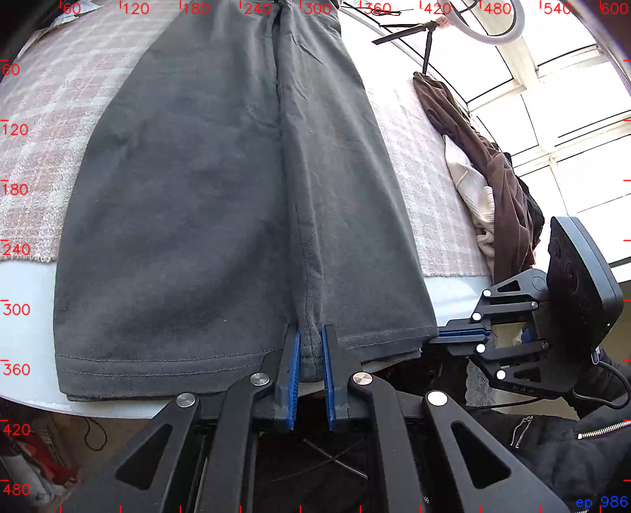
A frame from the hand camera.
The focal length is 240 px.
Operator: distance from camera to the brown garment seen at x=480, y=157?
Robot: It's roughly 323 mm from the lens.
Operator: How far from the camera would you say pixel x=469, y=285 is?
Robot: Estimated at 278 mm.
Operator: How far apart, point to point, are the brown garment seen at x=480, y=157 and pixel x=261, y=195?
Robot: approx 412 mm
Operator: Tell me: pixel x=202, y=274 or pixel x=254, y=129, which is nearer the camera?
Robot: Pixel x=202, y=274 is nearer.
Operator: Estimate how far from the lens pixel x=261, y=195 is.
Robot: Its depth is about 128 mm.
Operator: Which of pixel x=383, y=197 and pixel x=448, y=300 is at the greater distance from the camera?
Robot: pixel x=448, y=300
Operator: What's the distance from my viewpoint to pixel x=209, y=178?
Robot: It's roughly 113 mm from the lens.
